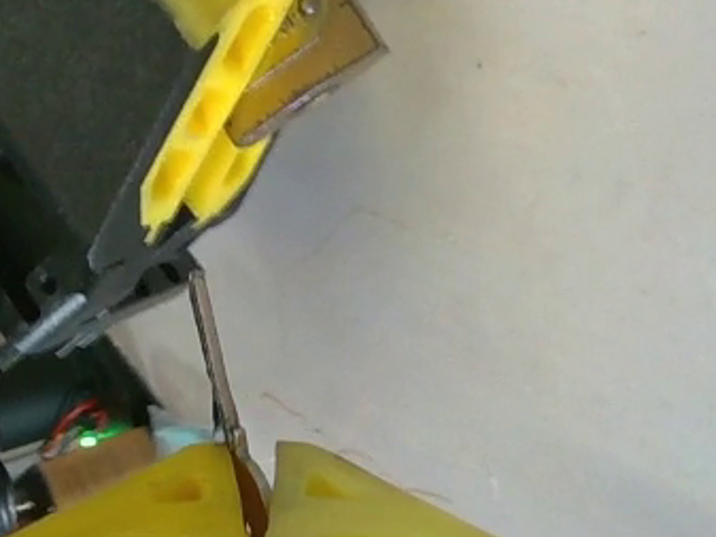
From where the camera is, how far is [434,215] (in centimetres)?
16.4

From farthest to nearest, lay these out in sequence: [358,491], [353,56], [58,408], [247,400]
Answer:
[58,408], [247,400], [353,56], [358,491]

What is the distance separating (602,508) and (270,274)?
4.64 inches

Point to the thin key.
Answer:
[207,357]

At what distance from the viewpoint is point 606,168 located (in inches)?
4.95

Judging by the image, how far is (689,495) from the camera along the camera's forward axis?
130 mm

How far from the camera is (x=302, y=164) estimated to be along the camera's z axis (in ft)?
0.670

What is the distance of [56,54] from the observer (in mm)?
110

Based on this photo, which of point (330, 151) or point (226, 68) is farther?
point (330, 151)

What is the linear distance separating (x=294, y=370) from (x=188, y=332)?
0.297 ft

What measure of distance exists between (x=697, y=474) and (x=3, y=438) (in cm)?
40.4

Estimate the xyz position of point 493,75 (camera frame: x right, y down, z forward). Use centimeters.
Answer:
(2.2, -3.2, 14.0)

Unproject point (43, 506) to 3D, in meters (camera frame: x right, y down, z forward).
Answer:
(-0.133, 0.101, 0.348)

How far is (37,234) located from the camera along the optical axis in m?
0.126

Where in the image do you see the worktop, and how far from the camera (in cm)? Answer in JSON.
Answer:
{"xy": [589, 149], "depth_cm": 12.7}

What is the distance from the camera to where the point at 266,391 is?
262 mm

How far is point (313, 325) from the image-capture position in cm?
22.3

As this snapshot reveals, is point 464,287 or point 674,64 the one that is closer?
point 674,64

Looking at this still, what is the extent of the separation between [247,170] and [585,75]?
0.066 meters
